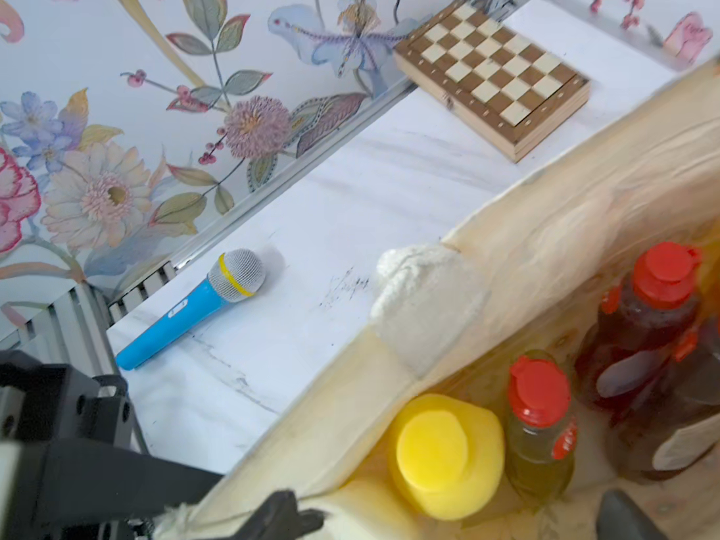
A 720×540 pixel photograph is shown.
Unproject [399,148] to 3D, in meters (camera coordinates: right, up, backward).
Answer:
(0.054, 0.144, -0.560)

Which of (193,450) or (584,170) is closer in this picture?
(584,170)

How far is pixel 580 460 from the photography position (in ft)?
1.090

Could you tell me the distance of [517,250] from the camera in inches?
6.02

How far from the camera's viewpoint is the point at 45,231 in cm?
57.2

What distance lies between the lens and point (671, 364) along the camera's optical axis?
0.713 ft

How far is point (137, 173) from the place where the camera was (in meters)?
0.576

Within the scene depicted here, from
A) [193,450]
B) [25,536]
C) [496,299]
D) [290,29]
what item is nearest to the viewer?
[25,536]

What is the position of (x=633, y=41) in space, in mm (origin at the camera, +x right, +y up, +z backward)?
(370, 290, -537)

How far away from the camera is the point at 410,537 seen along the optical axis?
0.579ft

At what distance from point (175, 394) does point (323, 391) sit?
423 mm

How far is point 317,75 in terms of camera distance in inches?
23.71

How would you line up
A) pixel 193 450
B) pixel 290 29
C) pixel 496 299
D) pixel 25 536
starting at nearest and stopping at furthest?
1. pixel 25 536
2. pixel 496 299
3. pixel 193 450
4. pixel 290 29

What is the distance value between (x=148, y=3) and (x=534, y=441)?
0.503m

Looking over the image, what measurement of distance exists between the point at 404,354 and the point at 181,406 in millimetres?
424

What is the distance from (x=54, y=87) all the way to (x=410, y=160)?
0.357 metres

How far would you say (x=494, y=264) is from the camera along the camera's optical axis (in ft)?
0.489

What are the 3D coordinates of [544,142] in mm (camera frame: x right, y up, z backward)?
(216, 139, -481)

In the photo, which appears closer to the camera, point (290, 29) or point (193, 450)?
point (193, 450)

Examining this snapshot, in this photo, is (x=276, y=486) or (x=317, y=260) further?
(x=317, y=260)

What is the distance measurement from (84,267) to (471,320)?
60.2cm

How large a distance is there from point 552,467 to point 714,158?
6.63 inches

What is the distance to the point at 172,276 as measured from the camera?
2.012 feet
